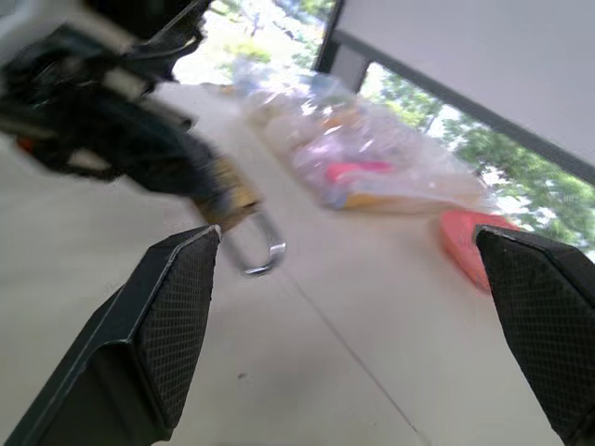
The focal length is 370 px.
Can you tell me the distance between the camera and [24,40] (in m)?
0.122

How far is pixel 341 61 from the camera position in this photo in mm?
914

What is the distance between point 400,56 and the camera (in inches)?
29.95

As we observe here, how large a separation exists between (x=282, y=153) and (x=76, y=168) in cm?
37.4

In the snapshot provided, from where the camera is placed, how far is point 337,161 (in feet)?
1.646

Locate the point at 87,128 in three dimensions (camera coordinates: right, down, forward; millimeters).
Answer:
(-78, -36, 139)

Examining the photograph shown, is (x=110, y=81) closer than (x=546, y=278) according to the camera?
No

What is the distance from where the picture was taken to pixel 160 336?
0.065m

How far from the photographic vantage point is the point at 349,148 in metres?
0.531

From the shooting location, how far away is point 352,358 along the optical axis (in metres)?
0.295

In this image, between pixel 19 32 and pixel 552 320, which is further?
pixel 19 32

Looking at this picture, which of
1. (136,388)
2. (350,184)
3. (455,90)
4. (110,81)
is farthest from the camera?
(455,90)

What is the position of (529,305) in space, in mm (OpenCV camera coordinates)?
(50, 17, 76)

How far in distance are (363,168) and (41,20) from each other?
0.416 meters

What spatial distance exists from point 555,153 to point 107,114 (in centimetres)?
68.6

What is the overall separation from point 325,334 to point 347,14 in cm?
77.9

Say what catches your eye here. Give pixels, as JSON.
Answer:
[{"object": "shackle", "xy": [260, 251]}]

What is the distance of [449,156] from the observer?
58.4 centimetres
